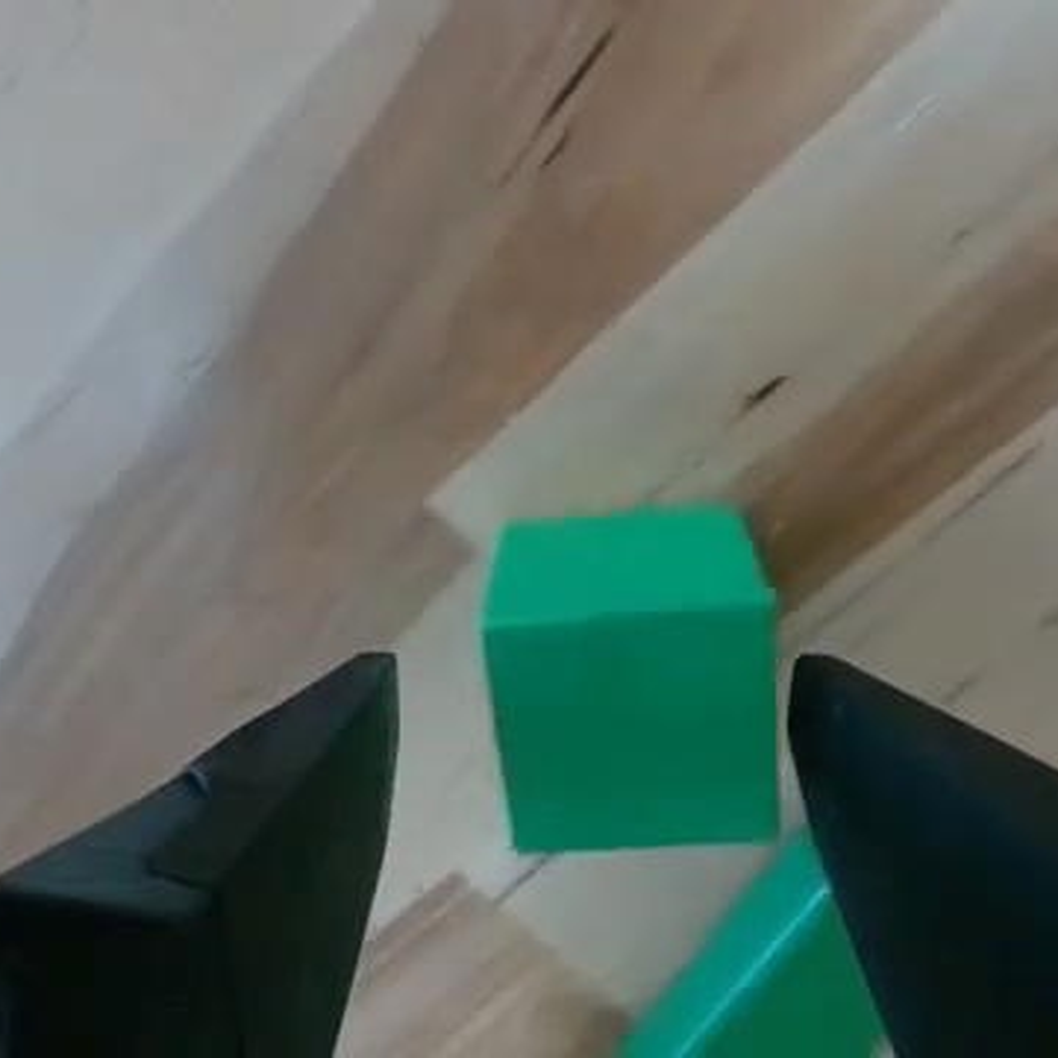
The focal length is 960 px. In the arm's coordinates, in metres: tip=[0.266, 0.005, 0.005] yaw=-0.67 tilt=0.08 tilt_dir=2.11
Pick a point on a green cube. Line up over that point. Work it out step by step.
Green cube: pixel (627, 683)
Where the gripper would land: (611, 703)
Offset right in the picture ≈ 0.001 m
Offset up in the picture ≈ 0.005 m
Picture right, in the arm's axes = (cos(yaw), sin(yaw)) = (cos(-0.67), sin(-0.67)) = (0.784, -0.621)
Picture up, in the arm's axes = (-sin(yaw), cos(yaw)) = (0.621, 0.784)
Move = offset right * picture right + offset up * picture up = 0.001 * (0.784, -0.621) + 0.005 * (0.621, 0.784) = (0.004, 0.003) m
Goal = tip + move = (0.266, 0.005) + (0.004, 0.003) = (0.270, 0.008) m
Distance to move = sqrt(0.004^2 + 0.003^2) = 0.005 m
Lined up to begin with (within 0.02 m)? 0.005 < 0.02, so yes
